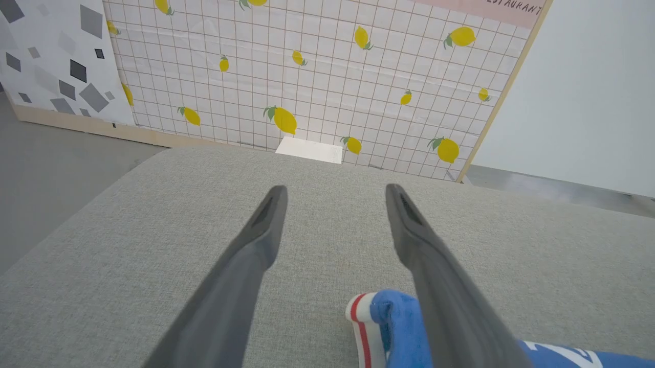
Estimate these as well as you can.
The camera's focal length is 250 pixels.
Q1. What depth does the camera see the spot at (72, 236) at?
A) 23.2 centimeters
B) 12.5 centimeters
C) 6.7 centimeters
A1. A

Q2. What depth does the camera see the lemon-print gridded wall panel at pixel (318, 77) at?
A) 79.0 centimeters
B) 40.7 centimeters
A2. A

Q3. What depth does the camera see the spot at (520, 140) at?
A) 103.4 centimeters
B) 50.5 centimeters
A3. A

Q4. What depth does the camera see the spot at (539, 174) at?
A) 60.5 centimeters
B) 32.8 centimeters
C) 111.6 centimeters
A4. C

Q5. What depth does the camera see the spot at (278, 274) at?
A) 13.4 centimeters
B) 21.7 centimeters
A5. B

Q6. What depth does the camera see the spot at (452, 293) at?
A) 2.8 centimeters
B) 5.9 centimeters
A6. B

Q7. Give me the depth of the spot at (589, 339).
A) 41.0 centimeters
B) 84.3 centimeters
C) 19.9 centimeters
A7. C

